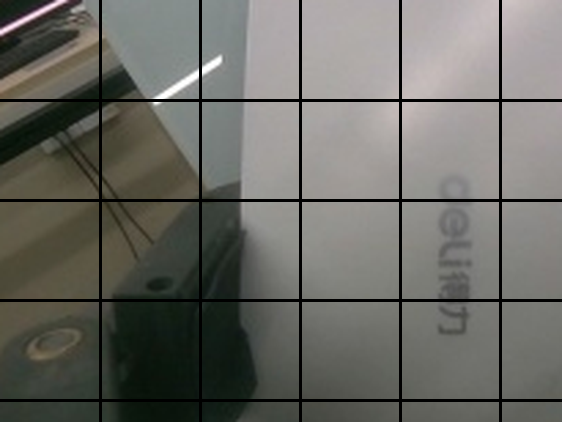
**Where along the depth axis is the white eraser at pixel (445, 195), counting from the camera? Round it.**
0.08m.

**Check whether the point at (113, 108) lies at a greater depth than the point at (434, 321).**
Yes.

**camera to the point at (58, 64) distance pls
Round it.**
1.30m.

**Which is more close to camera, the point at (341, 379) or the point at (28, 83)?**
The point at (341, 379).

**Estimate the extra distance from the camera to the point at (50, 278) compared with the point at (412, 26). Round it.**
1.31m.

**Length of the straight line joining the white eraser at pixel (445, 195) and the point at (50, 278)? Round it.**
1.42m.

